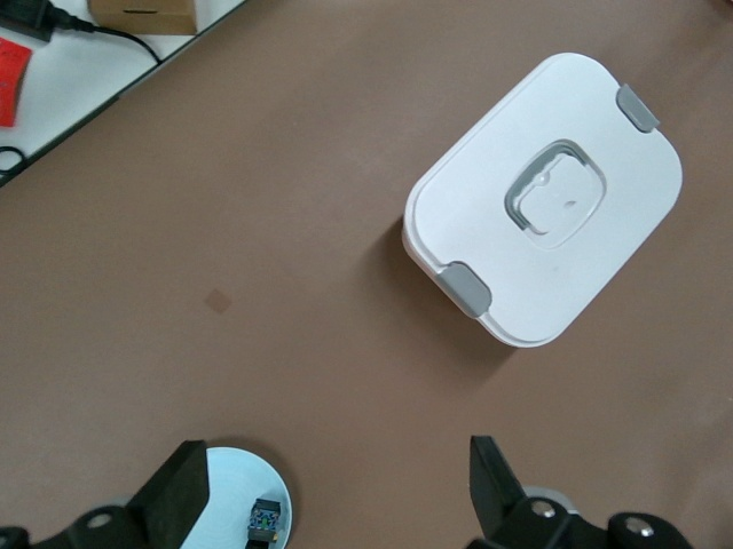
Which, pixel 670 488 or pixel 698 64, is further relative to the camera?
pixel 698 64

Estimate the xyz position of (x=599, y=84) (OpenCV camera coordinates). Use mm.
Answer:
(274, -234, 526)

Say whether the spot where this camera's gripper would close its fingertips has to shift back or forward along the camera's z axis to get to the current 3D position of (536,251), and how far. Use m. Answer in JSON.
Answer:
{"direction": "forward", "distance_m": 0.336}

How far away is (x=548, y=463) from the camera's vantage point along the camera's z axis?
648mm

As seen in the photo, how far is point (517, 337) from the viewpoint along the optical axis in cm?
49.1

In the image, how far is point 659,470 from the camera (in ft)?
2.219

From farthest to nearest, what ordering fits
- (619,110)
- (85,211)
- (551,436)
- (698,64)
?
(698,64) → (551,436) → (85,211) → (619,110)

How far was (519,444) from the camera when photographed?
0.642m

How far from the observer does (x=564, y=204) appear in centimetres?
51.1

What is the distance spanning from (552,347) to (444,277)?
0.281 meters

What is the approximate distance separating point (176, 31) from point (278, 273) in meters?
0.345

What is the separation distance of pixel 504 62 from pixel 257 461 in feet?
2.207

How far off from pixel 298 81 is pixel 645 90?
1.807 ft

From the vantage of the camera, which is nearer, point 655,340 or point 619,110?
point 619,110

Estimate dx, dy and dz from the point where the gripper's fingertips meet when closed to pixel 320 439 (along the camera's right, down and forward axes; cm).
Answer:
(-5.7, 15.5, 43.3)

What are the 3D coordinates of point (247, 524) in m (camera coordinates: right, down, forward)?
(-0.159, 0.320, 0.574)

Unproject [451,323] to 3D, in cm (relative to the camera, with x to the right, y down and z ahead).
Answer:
(11.7, 6.3, 63.6)

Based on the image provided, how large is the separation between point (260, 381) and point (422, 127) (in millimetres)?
423

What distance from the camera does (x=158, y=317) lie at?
0.571 m

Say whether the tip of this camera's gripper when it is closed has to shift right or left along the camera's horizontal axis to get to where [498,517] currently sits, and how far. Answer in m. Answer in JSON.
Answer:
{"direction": "right", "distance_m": 0.044}

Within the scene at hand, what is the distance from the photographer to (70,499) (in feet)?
1.784

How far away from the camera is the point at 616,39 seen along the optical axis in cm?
70.4

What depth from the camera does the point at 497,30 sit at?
0.671 m

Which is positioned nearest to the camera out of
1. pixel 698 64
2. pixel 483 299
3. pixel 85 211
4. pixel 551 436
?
pixel 483 299

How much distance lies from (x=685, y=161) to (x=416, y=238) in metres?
0.535

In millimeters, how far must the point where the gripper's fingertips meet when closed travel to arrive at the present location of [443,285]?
339

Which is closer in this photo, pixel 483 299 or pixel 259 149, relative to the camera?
pixel 483 299
